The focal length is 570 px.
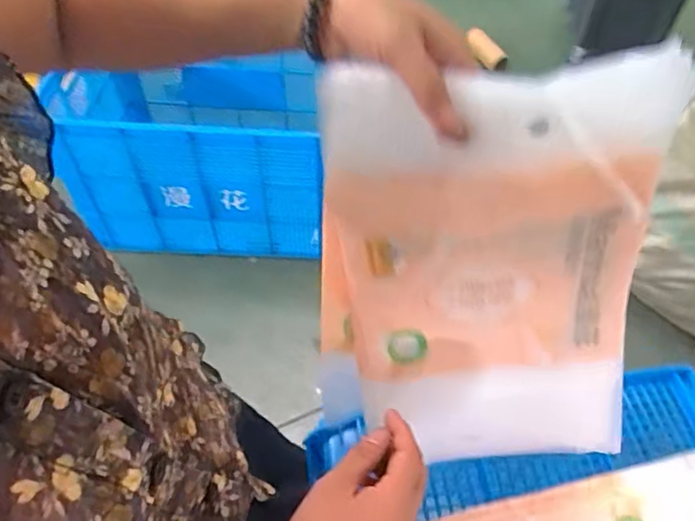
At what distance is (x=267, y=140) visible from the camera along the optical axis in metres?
1.40

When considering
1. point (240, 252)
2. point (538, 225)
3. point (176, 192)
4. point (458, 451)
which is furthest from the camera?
point (240, 252)

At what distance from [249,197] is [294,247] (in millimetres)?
231

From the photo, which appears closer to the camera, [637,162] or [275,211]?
[637,162]

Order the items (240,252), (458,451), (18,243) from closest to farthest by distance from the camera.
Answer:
(18,243) < (458,451) < (240,252)

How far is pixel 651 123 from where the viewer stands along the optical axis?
343 mm

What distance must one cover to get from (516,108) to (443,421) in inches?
12.89

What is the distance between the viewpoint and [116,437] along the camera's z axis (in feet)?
0.91

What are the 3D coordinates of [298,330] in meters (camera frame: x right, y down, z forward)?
(-0.133, 0.193, 1.596)

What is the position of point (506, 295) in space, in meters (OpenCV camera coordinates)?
(0.137, 0.030, 0.481)

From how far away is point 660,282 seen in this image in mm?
1525

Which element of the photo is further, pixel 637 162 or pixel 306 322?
pixel 306 322

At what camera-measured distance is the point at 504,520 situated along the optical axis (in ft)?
1.87

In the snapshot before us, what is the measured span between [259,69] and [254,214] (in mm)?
500

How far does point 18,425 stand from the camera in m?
0.24

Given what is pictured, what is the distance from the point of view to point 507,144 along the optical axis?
36.9cm

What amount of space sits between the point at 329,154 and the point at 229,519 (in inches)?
10.29

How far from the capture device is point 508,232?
41.4cm

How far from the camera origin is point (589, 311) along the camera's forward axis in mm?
487

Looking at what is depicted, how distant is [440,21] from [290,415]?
49.52 inches

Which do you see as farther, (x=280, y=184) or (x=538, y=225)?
(x=280, y=184)

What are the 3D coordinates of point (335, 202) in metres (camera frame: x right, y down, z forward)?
(-0.009, -0.044, 0.440)

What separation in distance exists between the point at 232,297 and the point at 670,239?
1.20 meters
